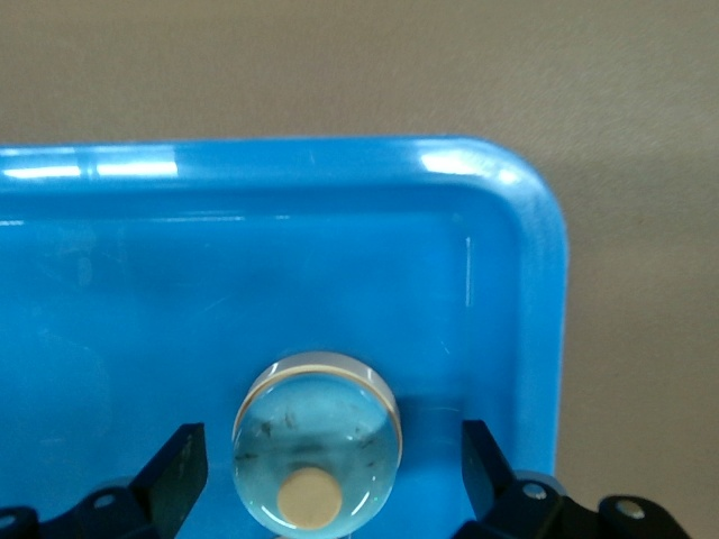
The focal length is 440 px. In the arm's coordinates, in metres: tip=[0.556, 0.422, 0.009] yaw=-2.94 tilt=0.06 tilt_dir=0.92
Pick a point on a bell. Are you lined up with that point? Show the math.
Bell: at (319, 445)
Going straight down, the gripper lands at: (333, 429)
Gap right in the picture ≈ -0.002 m
Gap up in the picture ≈ 0.010 m, after correcting for the viewing angle (in raw pixels, the point is below the landing spot)
Picture right, in the arm's axes = (cos(yaw), sin(yaw)) = (cos(-2.94), sin(-2.94)) = (-0.980, -0.200)
Picture up, in the arm's axes = (-sin(yaw), cos(yaw)) = (0.200, -0.980)
Move = gap right × picture right + gap up × picture up = -0.002 × (-0.980, -0.200) + 0.010 × (0.200, -0.980) = (0.004, -0.009) m
Target = tip + move = (0.556, 0.422) + (0.004, -0.009) = (0.560, 0.413) m
Distance to move = √(0.004² + (-0.009)²) = 0.010 m
Lined up (within 0.02 m)? 0.010 < 0.02, so yes
